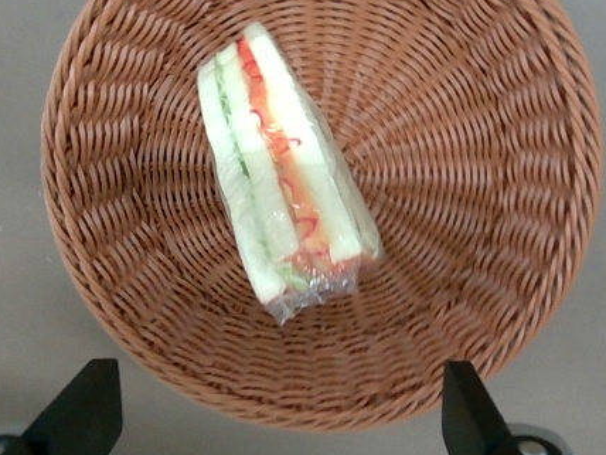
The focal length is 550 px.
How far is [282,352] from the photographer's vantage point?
0.347m

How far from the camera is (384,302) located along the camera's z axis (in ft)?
1.125

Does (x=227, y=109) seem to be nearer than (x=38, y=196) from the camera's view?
Yes

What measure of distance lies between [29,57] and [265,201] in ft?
0.652

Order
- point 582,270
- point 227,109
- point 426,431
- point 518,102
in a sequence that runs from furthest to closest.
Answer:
point 426,431, point 582,270, point 518,102, point 227,109

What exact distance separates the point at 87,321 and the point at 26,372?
0.058 meters

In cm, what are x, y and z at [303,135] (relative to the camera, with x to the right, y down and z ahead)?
(0.0, -4.2, 24.6)

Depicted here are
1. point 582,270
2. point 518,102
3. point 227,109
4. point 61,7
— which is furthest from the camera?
point 582,270

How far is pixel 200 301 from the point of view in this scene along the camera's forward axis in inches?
13.75

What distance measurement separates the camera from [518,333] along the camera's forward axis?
0.981ft

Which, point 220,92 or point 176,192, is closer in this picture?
point 220,92

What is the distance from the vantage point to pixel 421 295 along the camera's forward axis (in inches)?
13.48

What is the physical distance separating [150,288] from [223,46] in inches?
5.83

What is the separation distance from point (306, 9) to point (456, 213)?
0.148 metres

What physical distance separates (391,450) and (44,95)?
32.4cm

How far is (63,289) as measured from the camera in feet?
1.201

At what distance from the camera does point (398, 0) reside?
11.76 inches

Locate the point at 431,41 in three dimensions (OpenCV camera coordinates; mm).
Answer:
(73, -105, 302)

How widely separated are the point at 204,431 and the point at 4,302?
0.158m

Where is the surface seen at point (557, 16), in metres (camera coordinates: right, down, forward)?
(0.123, -0.102, 0.253)

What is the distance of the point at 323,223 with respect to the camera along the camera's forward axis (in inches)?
8.73

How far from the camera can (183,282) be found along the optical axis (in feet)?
1.140

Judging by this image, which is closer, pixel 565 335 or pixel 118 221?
pixel 118 221
